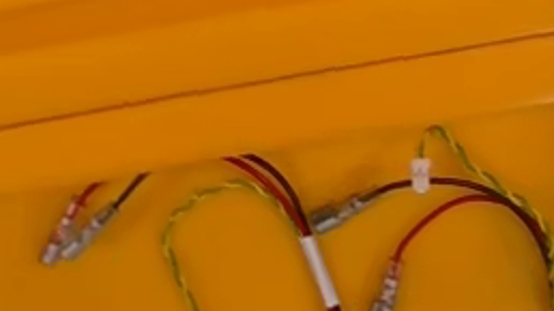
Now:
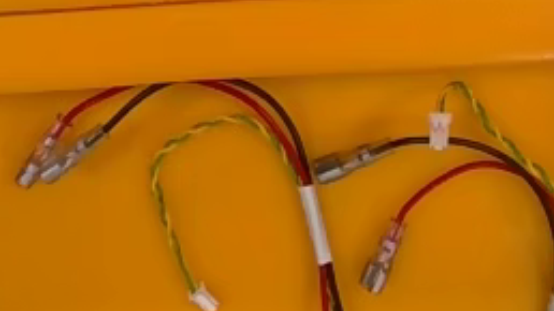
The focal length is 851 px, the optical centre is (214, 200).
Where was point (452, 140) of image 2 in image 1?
[434, 181]
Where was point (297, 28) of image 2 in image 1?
[271, 109]
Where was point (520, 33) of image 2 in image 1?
[471, 90]
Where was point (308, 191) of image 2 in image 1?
[308, 242]
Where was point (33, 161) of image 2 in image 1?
[53, 241]
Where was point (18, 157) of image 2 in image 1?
[39, 239]
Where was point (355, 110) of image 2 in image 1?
[343, 162]
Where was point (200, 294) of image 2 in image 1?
out of view
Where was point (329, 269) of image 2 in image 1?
out of view
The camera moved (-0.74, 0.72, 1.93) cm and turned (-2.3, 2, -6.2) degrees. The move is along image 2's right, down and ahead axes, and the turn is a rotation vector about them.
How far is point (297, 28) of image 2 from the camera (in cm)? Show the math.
Same point in image 1: (271, 109)
Lens distortion: small
With the camera's turn undone = (271, 109) rotated by (2.3, -2, 6.2) degrees = (253, 80)
Parallax in y = 80 - 28 = 52 px
Pixels from centre = 80 - 200 = -120 px
Depth = (focal length * move down - pixels from centre * move ahead) / parallax = (851 * 0.72 - (-120) * 1.93) / 52 = (612.72 - (-231.6)) / 52 = 844.32 / 52 = 16.2 cm
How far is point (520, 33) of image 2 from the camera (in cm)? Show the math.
Same point in image 1: (471, 90)
Lens distortion: small
With the camera's turn undone = (471, 90) rotated by (2.3, -2, 6.2) degrees = (452, 83)
Parallax in x = 452 - 520 = -68 px
Pixels from centre = 452 - 214 = 238 px
Depth = (focal length * move right - pixels from centre * move ahead) / parallax = (851 * (-0.74) - 238 * 1.93) / (-68) = (-629.74 - 459.34) / (-68) = -1089.08 / (-68) = 16.0 cm
